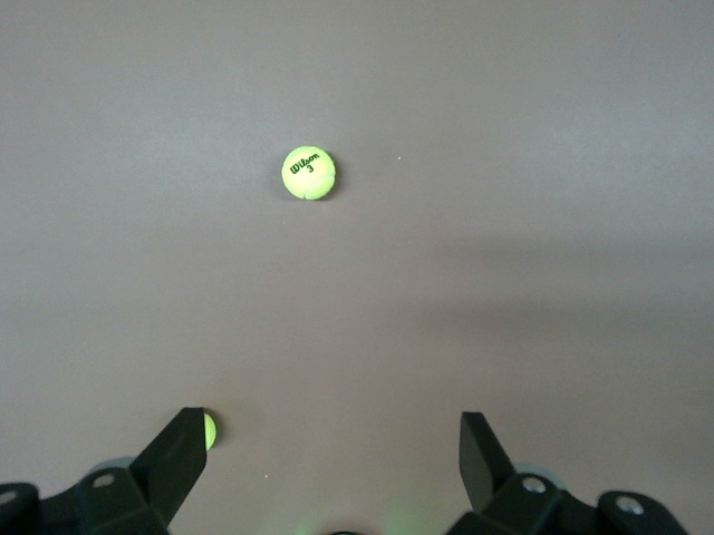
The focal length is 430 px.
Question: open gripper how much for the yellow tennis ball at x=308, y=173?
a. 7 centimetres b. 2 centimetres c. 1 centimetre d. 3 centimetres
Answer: a

